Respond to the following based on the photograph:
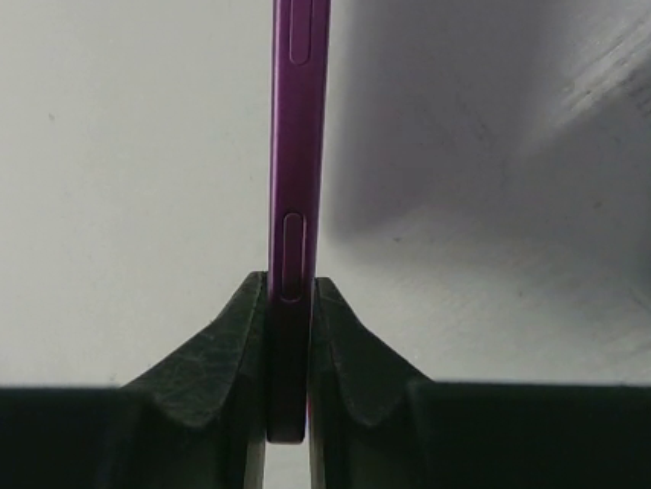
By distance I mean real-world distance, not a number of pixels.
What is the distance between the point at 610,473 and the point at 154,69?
0.213 m

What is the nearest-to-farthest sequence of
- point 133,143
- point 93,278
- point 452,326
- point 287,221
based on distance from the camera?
point 287,221 → point 452,326 → point 133,143 → point 93,278

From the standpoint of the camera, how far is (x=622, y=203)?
0.419 ft

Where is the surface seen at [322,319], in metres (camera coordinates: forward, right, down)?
(0.111, -0.001, 0.014)

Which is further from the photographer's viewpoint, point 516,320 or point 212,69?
point 212,69

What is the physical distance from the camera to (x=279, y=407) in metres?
0.119

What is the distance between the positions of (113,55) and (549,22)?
169 millimetres

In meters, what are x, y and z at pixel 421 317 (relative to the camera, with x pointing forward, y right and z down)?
(0.173, 0.027, 0.021)

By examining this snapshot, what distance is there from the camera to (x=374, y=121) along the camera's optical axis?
0.529 feet

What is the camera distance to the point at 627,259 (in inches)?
5.16

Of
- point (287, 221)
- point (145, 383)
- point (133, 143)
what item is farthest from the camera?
point (133, 143)

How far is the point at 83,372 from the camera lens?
34.5 cm

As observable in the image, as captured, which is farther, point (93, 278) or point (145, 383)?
point (93, 278)

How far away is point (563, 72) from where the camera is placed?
127mm

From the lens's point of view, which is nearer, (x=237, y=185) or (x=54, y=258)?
(x=237, y=185)

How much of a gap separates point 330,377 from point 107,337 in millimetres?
251

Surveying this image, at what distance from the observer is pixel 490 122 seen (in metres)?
0.141

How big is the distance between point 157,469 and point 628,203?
11.7 cm

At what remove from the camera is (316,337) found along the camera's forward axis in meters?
0.107

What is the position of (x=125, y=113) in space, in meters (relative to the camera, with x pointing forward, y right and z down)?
(0.236, -0.080, -0.053)

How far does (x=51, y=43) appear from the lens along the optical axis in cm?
25.7

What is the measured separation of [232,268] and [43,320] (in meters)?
0.201

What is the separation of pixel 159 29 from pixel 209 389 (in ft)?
0.542
